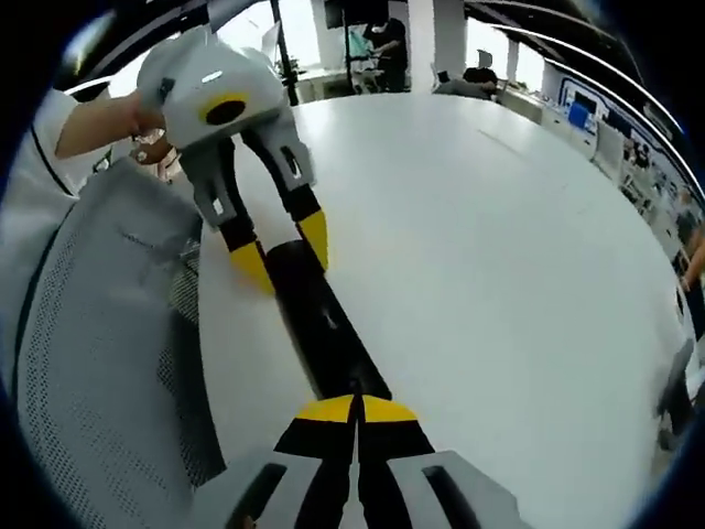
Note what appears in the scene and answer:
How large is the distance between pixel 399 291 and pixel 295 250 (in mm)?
92

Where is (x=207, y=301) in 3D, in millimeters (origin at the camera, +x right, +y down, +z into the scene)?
(-130, 17, 179)

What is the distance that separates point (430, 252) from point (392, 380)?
0.112 meters

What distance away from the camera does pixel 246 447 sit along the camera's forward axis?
113mm

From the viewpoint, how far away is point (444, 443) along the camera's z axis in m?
0.111

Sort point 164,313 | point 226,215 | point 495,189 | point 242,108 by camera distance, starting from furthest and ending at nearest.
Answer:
point 495,189 → point 164,313 → point 226,215 → point 242,108

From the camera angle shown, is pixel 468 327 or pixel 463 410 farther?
pixel 468 327

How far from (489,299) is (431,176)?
178 millimetres

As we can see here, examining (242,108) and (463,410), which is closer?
(242,108)

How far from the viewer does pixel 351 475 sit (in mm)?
104

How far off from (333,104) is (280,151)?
57.7cm

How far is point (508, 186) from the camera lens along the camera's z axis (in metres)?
0.254

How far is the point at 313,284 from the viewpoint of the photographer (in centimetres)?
17.2

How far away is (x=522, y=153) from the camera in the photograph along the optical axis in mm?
334

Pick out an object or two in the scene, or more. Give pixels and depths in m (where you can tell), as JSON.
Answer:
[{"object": "chair", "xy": [99, 353]}, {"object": "remote", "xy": [325, 325], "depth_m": 0.150}]

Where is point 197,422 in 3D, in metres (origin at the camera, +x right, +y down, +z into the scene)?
(-0.145, 0.131, 0.151)

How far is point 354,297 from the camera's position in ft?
0.570

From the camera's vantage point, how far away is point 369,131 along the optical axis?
0.364m
